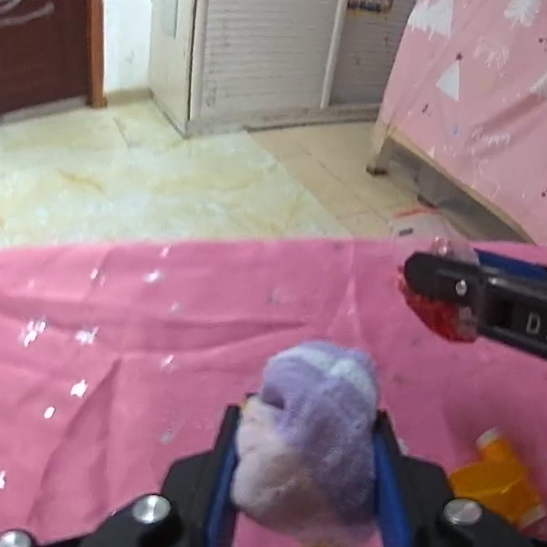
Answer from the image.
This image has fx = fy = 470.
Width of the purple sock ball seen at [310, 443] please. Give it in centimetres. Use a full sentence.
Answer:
A gripper closing on the purple sock ball seen at [310, 443] needs an opening of about 3.0 cm.
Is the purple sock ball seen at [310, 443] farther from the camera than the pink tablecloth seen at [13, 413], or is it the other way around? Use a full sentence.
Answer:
Between the purple sock ball seen at [310, 443] and the pink tablecloth seen at [13, 413], the greater distance from the camera belongs to the pink tablecloth.
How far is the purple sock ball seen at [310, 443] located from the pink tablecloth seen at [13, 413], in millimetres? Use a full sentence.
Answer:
The distance from the purple sock ball seen at [310, 443] to the pink tablecloth seen at [13, 413] is 191 mm.
